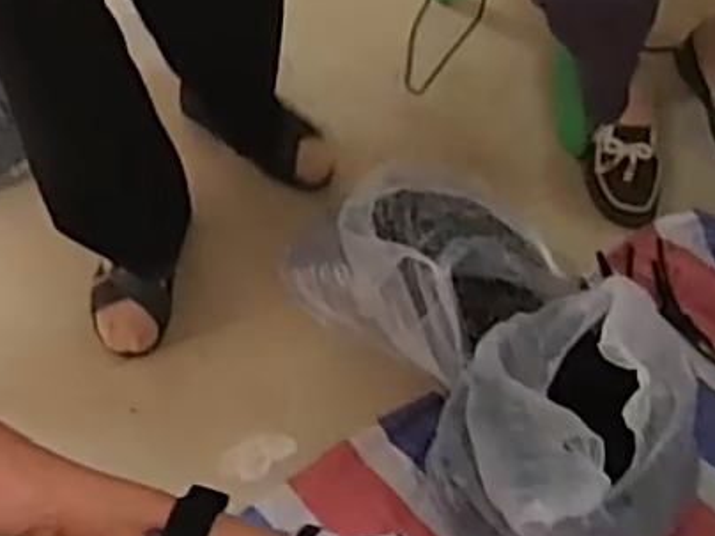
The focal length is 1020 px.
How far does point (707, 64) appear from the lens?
1.282 metres

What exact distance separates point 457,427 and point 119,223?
0.415 m

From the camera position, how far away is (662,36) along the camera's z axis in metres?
1.433

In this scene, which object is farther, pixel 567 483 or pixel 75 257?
pixel 75 257

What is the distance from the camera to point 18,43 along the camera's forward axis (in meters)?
0.888

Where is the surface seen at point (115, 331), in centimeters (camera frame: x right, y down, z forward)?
(-26.5, 7.0, 111.8)

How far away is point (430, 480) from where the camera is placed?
3.365ft

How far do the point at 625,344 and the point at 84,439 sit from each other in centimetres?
57.6

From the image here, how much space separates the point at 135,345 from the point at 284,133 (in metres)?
0.307

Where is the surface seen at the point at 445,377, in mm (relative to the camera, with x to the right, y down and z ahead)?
(89, 112, 1039)

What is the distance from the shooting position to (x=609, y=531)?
0.895 metres

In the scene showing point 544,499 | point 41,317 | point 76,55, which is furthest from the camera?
point 41,317

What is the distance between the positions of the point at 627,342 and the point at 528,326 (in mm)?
102

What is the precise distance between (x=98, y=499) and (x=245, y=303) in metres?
0.636

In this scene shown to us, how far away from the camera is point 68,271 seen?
3.810ft

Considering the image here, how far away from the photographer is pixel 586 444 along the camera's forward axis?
922 millimetres

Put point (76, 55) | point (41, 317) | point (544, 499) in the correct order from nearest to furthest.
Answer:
1. point (544, 499)
2. point (76, 55)
3. point (41, 317)

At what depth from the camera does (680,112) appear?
4.498 feet

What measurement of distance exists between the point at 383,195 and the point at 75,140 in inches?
13.03

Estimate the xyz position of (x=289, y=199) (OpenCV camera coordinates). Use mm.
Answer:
(-77, -77, 1148)

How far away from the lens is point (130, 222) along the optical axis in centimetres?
108.8
